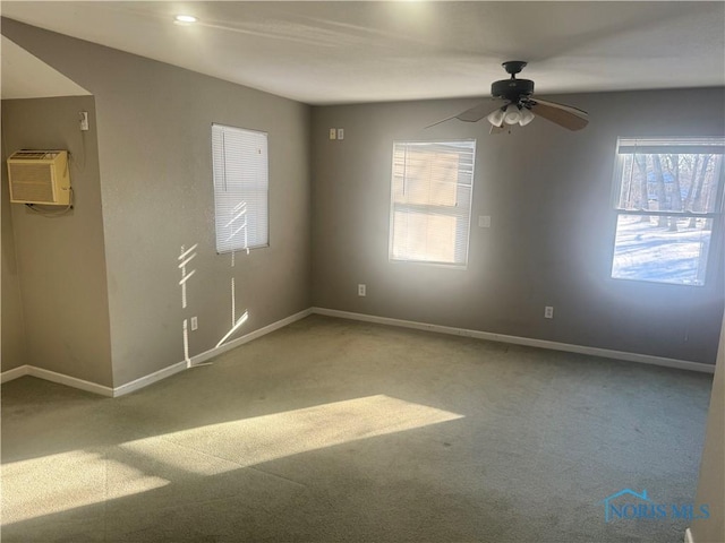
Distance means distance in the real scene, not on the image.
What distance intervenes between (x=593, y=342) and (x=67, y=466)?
14.1 feet

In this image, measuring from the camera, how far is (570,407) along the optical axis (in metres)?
3.48

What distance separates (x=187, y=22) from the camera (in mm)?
2555

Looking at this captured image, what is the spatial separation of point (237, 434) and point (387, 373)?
1436mm

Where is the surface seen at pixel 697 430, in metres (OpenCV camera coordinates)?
(2.19, 1.04, 3.17)

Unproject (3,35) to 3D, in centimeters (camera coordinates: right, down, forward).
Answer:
(-193, -127, 261)

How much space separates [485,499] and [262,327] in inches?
122

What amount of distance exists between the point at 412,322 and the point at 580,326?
169 cm

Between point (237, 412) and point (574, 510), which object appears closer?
point (574, 510)

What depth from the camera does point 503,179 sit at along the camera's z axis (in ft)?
15.5

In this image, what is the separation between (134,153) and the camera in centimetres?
342

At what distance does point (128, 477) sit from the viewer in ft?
8.42

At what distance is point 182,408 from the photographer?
11.0 feet

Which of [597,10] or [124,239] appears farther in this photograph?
[124,239]

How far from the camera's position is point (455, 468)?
2.70 meters

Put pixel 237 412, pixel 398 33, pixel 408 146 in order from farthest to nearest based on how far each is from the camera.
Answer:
pixel 408 146, pixel 237 412, pixel 398 33

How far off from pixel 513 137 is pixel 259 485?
3744 mm

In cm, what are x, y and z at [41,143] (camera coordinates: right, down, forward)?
(-223, -89, 336)

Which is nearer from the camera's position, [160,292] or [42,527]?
[42,527]

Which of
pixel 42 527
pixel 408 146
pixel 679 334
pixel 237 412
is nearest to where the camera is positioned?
pixel 42 527

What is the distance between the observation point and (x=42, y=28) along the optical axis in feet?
9.12

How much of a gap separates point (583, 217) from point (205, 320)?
3539 mm

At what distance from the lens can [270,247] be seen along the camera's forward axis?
499 cm
